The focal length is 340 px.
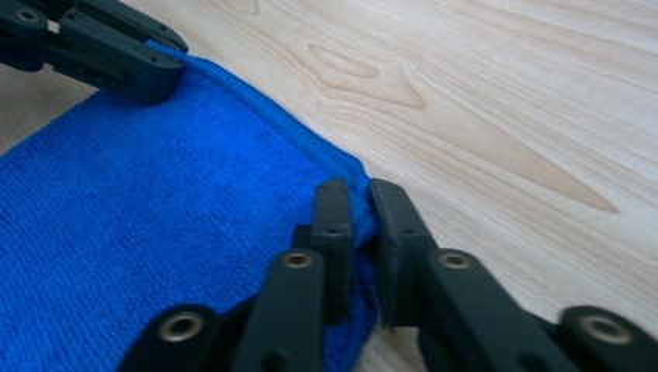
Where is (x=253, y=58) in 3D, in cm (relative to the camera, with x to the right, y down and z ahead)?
(-3.5, -5.9, 15.6)

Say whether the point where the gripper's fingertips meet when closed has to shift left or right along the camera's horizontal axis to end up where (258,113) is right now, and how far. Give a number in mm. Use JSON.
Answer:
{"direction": "left", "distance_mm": 35}

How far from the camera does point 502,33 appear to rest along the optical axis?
14.7 centimetres

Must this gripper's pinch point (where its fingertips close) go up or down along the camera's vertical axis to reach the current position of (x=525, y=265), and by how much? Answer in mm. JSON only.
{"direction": "down", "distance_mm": 18}

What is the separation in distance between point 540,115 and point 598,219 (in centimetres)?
4.2

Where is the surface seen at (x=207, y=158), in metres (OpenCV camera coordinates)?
(-0.040, -0.009, 0.112)

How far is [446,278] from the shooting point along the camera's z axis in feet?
0.204

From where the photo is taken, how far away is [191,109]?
0.128m

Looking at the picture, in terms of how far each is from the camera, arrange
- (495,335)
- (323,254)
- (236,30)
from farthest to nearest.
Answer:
(236,30) → (323,254) → (495,335)

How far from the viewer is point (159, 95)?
126mm

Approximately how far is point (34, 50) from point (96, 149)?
0.118ft

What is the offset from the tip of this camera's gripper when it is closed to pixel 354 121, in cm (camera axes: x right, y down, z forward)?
(0.2, -3.2, 2.2)

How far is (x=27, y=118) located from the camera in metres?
0.154

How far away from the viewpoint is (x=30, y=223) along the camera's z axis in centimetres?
9.9

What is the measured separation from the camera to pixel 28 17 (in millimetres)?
107

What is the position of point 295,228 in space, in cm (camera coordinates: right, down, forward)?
(-0.8, 1.1, 8.6)

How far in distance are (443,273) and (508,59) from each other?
11.7cm

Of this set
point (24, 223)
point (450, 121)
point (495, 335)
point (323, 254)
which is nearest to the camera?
point (495, 335)

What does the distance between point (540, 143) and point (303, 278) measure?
0.346 feet

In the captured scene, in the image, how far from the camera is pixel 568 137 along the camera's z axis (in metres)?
0.121

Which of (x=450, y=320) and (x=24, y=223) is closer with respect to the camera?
(x=450, y=320)

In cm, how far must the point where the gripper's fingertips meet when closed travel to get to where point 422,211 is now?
2.3

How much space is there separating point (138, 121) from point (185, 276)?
0.068 m

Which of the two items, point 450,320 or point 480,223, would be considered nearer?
point 450,320

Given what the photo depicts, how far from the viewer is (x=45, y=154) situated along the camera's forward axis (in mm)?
118

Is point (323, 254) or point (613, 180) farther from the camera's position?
point (613, 180)

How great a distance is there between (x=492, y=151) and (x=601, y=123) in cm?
4.2
